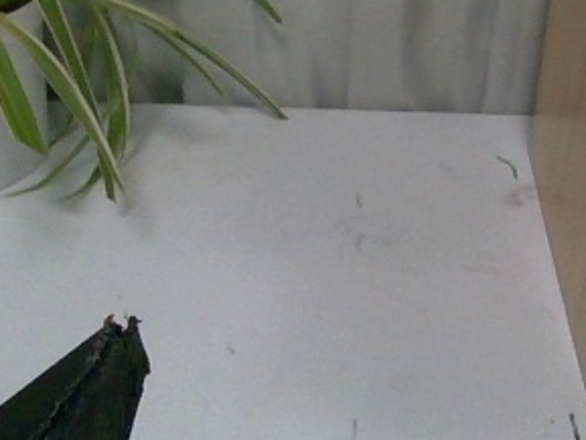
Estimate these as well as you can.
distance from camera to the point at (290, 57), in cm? 67.7 cm
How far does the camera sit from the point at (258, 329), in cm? 48.7 cm
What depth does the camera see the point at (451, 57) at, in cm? 65.8 cm
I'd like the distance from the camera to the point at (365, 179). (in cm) 61.6 cm
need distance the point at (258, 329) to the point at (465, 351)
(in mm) 121 mm
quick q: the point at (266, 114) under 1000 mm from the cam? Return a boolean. True
